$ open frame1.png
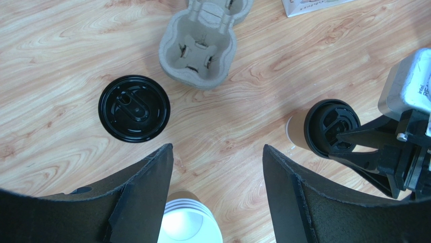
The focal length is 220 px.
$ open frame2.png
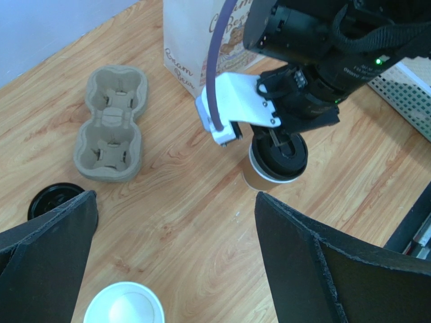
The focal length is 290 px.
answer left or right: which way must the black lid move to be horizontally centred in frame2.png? Left.
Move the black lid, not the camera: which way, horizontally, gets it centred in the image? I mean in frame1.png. Right.
